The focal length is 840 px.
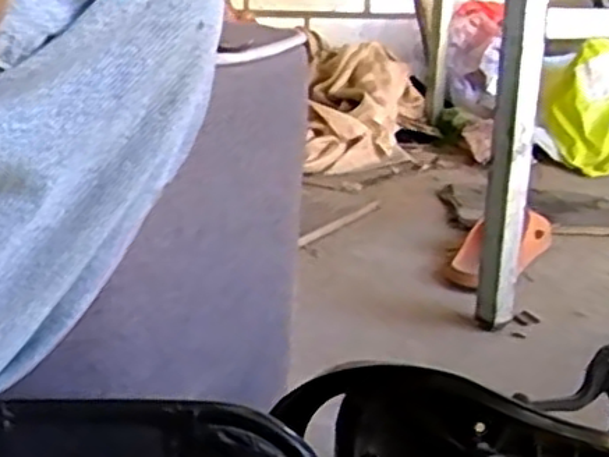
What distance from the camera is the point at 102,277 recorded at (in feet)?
1.163

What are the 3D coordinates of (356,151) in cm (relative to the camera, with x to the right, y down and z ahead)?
(8.4, -12.6, 136.6)

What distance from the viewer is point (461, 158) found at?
146.8cm

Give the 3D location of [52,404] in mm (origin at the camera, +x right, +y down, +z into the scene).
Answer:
(-133, 93, 446)

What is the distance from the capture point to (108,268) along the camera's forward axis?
35.4 cm

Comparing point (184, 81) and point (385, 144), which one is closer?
point (184, 81)

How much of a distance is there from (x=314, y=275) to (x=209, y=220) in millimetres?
523

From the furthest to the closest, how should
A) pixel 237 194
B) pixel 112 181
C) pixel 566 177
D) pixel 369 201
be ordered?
pixel 566 177 > pixel 369 201 > pixel 237 194 > pixel 112 181

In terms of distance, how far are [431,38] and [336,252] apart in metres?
0.717

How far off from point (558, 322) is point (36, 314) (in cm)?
67.0

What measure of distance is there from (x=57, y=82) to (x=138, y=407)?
8.45 inches

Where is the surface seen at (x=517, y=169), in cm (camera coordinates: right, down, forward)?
(20.5, -5.7, 79.7)

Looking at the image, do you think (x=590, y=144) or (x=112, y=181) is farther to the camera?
(x=590, y=144)

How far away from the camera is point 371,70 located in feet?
5.147

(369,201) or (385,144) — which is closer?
(369,201)

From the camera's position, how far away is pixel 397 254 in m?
1.075

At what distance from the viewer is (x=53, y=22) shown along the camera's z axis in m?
0.271

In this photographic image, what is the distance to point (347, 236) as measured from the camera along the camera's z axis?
113.2 centimetres

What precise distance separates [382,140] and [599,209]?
380 mm

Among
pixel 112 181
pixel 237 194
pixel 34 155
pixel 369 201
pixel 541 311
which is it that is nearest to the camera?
pixel 34 155

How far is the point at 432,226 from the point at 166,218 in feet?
2.340

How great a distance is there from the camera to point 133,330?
0.479 m

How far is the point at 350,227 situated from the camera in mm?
1157
